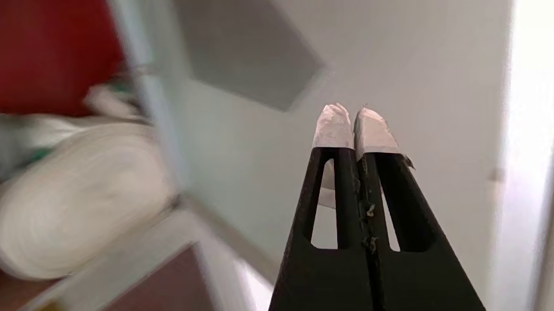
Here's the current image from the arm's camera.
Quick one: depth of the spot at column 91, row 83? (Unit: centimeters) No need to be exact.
75 cm.
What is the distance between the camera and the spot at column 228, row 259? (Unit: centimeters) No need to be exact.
85 cm.
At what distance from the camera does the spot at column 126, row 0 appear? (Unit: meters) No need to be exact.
0.58 m.
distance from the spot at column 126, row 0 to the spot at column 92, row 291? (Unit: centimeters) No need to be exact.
44 cm.
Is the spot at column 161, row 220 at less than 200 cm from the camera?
Yes.
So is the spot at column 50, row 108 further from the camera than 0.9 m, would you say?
No.
